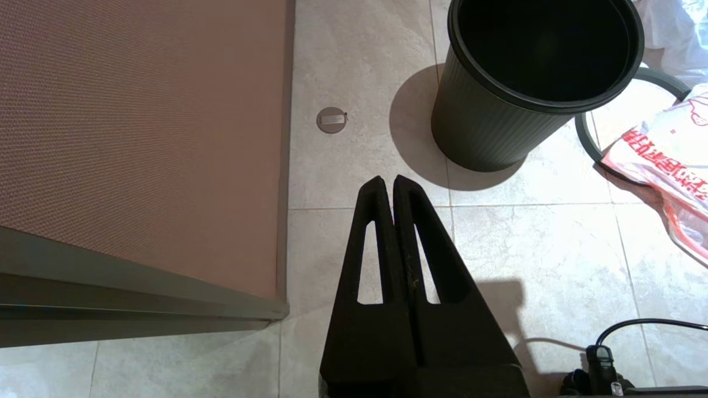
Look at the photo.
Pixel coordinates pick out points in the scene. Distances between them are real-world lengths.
### Distance between the spot at pixel (468, 115) and the spot at pixel (557, 43) please
Tell me briefly.
Just about 9.1 in.

### Less than 80 in from the camera: is that where the spot at pixel (673, 54) is? Yes or no?
yes

### Of the two, the spot at pixel (468, 115) and the spot at pixel (539, 297), which is closest to the camera? Answer in a sentence.
The spot at pixel (468, 115) sits closer.

